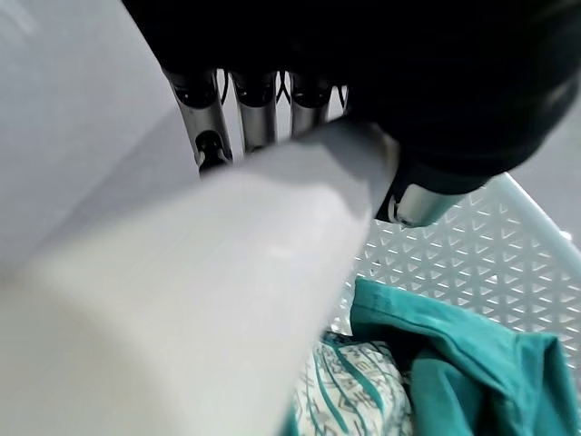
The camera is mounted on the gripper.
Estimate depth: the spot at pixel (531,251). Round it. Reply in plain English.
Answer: The spot at pixel (531,251) appears at a camera distance of 18 cm.
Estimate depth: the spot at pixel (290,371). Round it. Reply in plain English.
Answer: The spot at pixel (290,371) appears at a camera distance of 7 cm.
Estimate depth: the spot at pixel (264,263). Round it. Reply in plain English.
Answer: The spot at pixel (264,263) appears at a camera distance of 7 cm.
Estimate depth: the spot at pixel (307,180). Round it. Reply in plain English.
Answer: The spot at pixel (307,180) appears at a camera distance of 8 cm.
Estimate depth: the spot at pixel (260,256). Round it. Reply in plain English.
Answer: The spot at pixel (260,256) appears at a camera distance of 7 cm.
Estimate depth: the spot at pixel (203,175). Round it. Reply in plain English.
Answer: The spot at pixel (203,175) appears at a camera distance of 12 cm.
